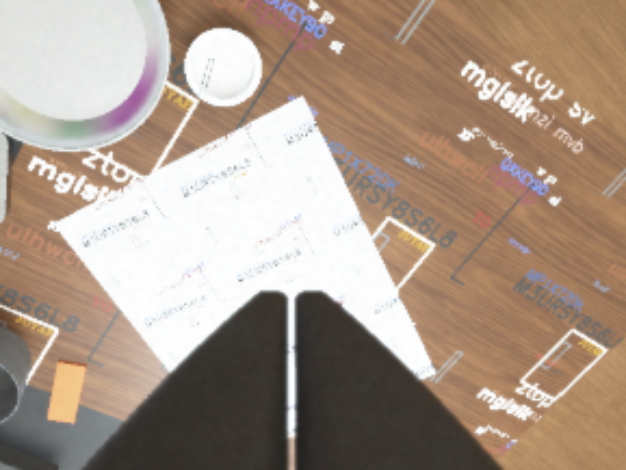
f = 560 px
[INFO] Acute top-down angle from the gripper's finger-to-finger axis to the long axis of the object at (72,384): 72 deg
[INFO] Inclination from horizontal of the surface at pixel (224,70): 0 deg
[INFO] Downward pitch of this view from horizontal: 61 deg
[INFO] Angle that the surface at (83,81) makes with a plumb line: 90 deg
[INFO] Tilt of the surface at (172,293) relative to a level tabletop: 0 deg
